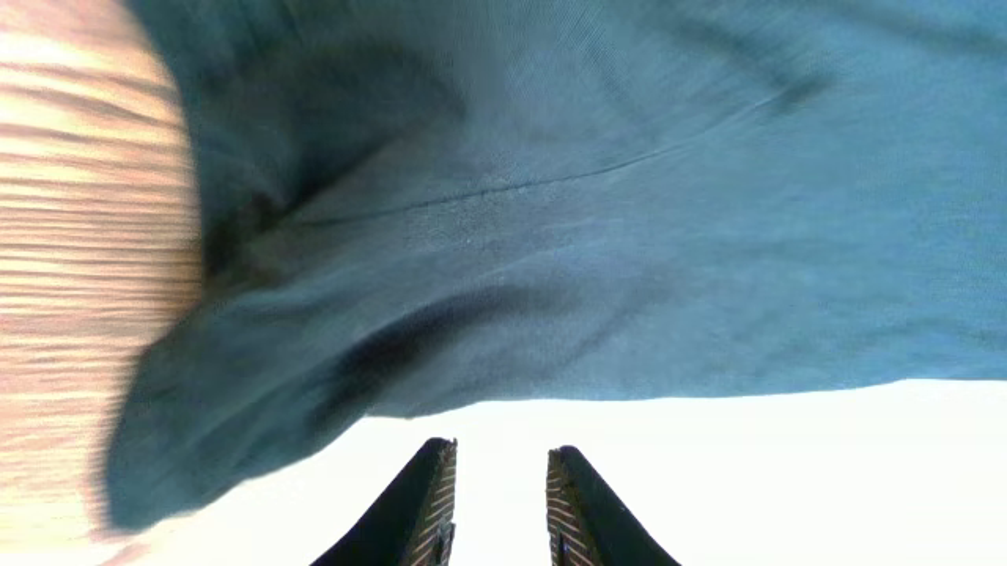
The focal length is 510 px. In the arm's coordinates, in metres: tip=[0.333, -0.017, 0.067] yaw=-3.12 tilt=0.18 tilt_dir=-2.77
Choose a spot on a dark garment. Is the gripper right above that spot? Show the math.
Dark garment: at (557, 198)
Where the gripper would land: (464, 302)
Error right in the image ≈ 0.028 m
Error up in the image ≈ 0.033 m
Image right, in the arm's axes = (cos(yaw), sin(yaw)) = (cos(-3.12), sin(-3.12)) = (-1.000, -0.022)
Image up, in the arm's axes = (-sin(yaw), cos(yaw)) = (0.022, -1.000)
Move = error right * image right + error up * image up = 0.028 * (-1.000, -0.022) + 0.033 * (0.022, -1.000) = (-0.027, -0.034) m
New position = tip + move = (0.333, -0.017) + (-0.027, -0.034) = (0.306, -0.051) m
Distance to move = sqrt((-0.027)^2 + (-0.034)^2) = 0.043 m
Lined up (within 0.02 m)? 0.043 >= 0.02, so no
